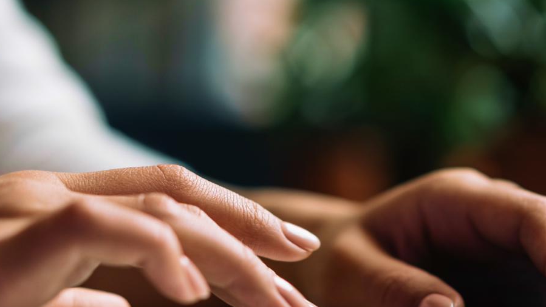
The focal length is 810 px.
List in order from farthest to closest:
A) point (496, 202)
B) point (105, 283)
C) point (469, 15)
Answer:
1. point (469, 15)
2. point (105, 283)
3. point (496, 202)

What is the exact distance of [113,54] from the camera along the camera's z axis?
6.14 ft

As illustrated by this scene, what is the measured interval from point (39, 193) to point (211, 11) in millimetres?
1745

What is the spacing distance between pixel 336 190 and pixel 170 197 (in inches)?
47.4

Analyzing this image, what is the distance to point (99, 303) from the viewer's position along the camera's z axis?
0.35 m

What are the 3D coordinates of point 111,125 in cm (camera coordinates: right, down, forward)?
(-33, -6, 167)

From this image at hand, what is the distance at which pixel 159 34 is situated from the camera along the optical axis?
1936 mm

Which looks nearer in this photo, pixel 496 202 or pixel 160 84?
pixel 496 202

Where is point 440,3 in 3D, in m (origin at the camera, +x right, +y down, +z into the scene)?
(0.24, -0.22, 1.13)

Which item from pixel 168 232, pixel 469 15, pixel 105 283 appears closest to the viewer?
pixel 168 232

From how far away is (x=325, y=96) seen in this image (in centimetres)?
152

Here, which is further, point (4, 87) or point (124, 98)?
point (124, 98)

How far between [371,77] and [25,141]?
798mm

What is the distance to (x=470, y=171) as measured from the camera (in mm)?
431

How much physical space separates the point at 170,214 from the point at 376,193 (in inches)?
47.7

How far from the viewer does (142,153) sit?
629mm

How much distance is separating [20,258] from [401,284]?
180mm

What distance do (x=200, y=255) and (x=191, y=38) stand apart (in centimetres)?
174

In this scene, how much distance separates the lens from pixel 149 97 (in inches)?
75.6

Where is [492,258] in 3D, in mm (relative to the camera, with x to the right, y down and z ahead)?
(113, 54, 412)

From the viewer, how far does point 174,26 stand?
1948 millimetres

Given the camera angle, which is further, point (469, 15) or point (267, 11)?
point (267, 11)

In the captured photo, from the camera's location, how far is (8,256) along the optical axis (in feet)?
0.82
